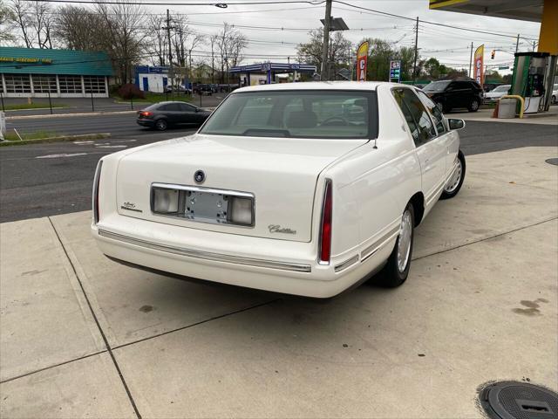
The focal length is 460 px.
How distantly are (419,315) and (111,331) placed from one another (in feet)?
6.96

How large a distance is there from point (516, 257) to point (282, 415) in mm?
3058

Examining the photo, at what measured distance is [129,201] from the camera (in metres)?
3.11

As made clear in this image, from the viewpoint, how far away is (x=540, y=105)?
882 inches

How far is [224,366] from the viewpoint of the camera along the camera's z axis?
2713mm

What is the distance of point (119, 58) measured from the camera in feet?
202

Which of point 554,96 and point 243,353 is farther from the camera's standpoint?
point 554,96

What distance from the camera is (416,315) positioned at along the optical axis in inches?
129

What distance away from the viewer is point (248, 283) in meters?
2.68

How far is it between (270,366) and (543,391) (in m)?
1.48

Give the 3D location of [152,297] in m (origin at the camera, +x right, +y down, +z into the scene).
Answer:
(-0.98, 0.68, 3.60)

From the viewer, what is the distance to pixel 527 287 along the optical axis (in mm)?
3727

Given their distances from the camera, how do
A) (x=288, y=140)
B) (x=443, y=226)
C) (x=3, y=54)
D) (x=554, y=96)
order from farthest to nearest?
1. (x=3, y=54)
2. (x=554, y=96)
3. (x=443, y=226)
4. (x=288, y=140)

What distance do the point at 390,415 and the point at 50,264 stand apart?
3276mm

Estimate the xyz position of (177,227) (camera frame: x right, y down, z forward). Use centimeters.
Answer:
(-64, 11, 291)

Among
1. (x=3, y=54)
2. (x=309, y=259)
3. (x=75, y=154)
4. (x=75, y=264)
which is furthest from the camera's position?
(x=3, y=54)

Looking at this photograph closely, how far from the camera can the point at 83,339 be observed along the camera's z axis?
9.85 feet

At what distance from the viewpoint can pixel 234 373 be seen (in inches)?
104

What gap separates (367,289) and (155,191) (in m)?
1.82

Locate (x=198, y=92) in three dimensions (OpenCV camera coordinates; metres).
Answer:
(-12.27, -17.84, 70.69)

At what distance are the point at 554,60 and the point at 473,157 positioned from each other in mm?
15547

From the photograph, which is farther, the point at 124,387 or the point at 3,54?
the point at 3,54

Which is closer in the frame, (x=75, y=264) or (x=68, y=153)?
(x=75, y=264)
